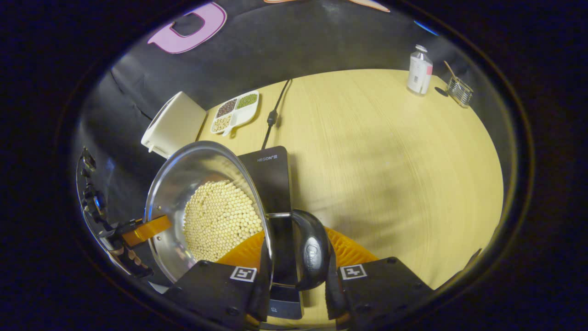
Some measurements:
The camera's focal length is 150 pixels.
1. Find the distance between the black induction cooktop near (273,174) and the camera. (Unit: metres) A rough figure will do.
0.21 meters
2. is the spot at pixel (215,74) behind the pot near (193,165) depth-wise
(yes/no)
yes
3. Can you tell how far the spot at pixel (385,139) is from the camera? (Unit: metres) A rough figure will do.
0.24 meters
4. Let me know the depth of the spot at pixel (392,248). (Unit: metres) A rough figure will do.
0.16 meters
5. Please tell me the depth of the spot at pixel (211,201) as seen from the camera. (Unit: metres) A rough figure will do.
0.21 meters
